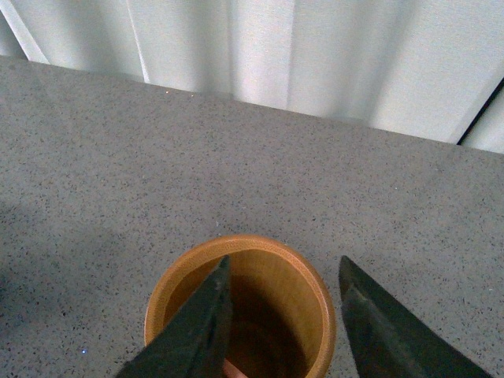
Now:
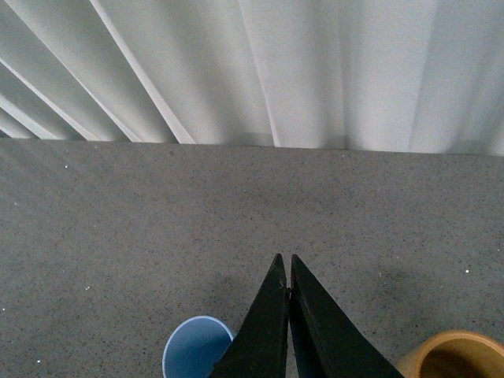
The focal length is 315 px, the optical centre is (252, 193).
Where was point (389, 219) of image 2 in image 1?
[246, 167]
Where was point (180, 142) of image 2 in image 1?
[30, 59]
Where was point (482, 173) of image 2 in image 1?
[355, 139]
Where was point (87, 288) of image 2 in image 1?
out of view
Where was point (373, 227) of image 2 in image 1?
[226, 172]
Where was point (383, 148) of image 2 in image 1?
[261, 101]
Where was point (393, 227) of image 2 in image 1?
[248, 175]
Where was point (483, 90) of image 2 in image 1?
[362, 39]
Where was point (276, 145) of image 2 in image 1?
[145, 81]
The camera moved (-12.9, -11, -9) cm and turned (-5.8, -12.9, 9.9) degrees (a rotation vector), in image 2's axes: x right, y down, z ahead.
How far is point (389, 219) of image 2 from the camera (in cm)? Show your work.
Match in image 1: (246, 167)
Lens distortion: small
Corrected for the turn = (246, 167) rotated by (5.8, 12.9, -9.9) degrees = (311, 129)
Shift in y = 129 − 219 = -90 px
Pixels from centre = 129 − 193 = -64 px
Depth = (focal length × move down − pixels from centre × move ahead) ÷ shift = (315 × (-11) − (-64) × (-9)) ÷ (-90) = (-3465 − 576) ÷ (-90) = -4041 ÷ (-90) = 44.9 cm
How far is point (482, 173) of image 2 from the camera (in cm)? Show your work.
Match in image 1: (355, 139)
Lens distortion: small
Corrected for the turn = (355, 139) rotated by (5.8, 12.9, -9.9) degrees = (429, 72)
Shift in y = 72 − 173 = -101 px
Pixels from centre = 72 − 193 = -121 px
Depth = (focal length × move down − pixels from centre × move ahead) ÷ shift = (315 × (-11) − (-121) × (-9)) ÷ (-101) = (-3465 − 1089) ÷ (-101) = -4554 ÷ (-101) = 45.1 cm
